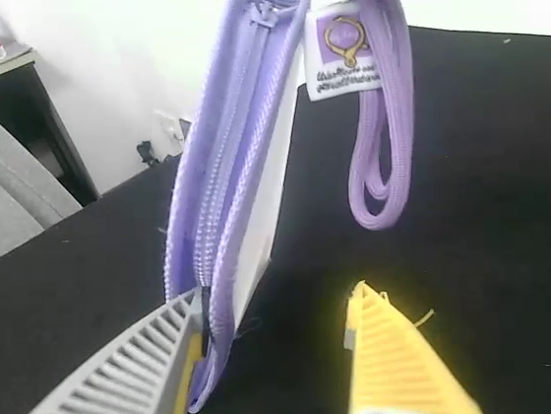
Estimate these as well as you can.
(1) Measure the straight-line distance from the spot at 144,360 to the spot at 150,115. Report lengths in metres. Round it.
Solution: 1.44
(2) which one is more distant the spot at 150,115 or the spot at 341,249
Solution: spot at 150,115
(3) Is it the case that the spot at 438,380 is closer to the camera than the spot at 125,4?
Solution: Yes.
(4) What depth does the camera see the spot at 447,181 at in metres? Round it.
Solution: 0.40
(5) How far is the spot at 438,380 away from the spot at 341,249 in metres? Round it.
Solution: 0.27
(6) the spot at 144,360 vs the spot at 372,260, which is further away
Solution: spot at 372,260
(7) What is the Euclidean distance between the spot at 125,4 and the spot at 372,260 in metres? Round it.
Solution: 1.13
